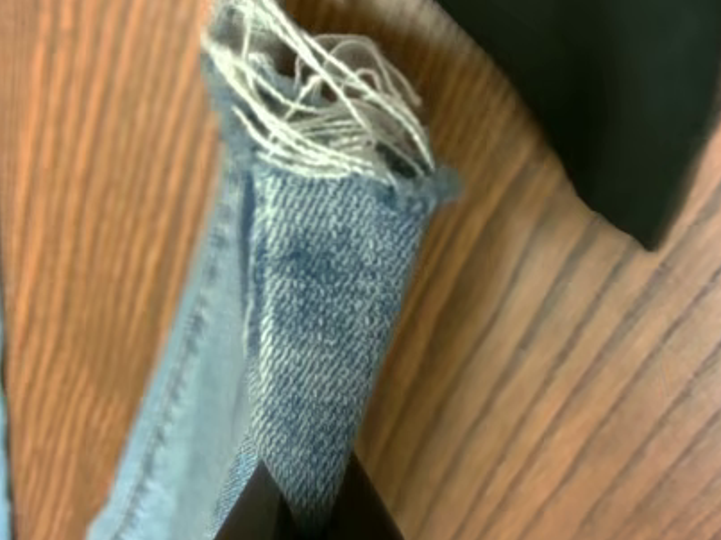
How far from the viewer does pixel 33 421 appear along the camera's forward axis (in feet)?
0.92

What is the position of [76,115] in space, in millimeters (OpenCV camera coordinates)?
(-103, -56, 200)

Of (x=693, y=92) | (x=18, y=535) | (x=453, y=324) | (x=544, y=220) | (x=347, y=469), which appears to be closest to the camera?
(x=347, y=469)

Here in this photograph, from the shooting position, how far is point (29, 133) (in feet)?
0.69

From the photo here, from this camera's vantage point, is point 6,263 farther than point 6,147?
Yes

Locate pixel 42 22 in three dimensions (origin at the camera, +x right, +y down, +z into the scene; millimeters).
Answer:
(-111, -86, 190)

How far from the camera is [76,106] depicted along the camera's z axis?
0.20m

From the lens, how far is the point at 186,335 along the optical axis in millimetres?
219

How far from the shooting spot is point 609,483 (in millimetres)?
181

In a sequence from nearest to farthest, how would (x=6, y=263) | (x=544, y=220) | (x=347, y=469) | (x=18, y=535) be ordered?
(x=347, y=469) → (x=544, y=220) → (x=6, y=263) → (x=18, y=535)

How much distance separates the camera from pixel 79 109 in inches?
7.83

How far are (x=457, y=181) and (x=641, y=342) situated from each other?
0.216 feet

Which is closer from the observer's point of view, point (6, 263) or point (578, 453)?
point (578, 453)

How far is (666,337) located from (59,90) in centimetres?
20.9

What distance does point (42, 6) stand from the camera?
18.8cm

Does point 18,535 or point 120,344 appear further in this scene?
point 18,535

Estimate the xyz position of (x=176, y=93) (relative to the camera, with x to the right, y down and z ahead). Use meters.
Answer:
(-0.060, -0.057, 0.183)

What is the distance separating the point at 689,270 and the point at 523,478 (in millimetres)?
83

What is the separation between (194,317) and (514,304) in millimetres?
116

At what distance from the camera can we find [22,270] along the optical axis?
241 mm

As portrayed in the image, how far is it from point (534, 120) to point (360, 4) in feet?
0.18

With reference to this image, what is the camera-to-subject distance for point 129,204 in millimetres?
207

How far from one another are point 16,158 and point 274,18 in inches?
5.21
